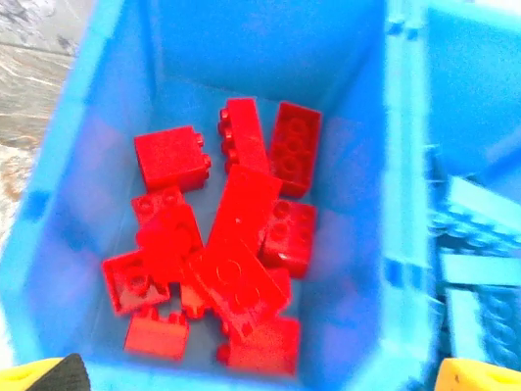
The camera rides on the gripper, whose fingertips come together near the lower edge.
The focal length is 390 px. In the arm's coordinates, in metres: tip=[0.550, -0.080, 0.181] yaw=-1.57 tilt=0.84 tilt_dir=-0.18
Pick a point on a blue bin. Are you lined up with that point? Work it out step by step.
Blue bin: at (402, 75)
Going straight down, the gripper lands at: (218, 384)
Offset right in the picture ≈ 0.081 m
Offset up in the picture ≈ 0.143 m
Picture right, in the arm's axes = (cos(yaw), sin(yaw)) = (cos(-1.57), sin(-1.57)) = (0.001, -1.000)
Picture up, in the arm's axes = (-sin(yaw), cos(yaw)) = (1.000, 0.001)
Move = offset right · picture right + offset up · picture up = 0.081 · (0.001, -1.000) + 0.143 · (1.000, 0.001) = (0.143, -0.081) m
New position = tip + move = (0.550, -0.080) + (0.143, -0.081) = (0.693, -0.161) m
Distance to move = √(0.143² + (-0.081)²) = 0.164 m
Lined up (within 0.02 m)? 0.164 ≥ 0.02, so no
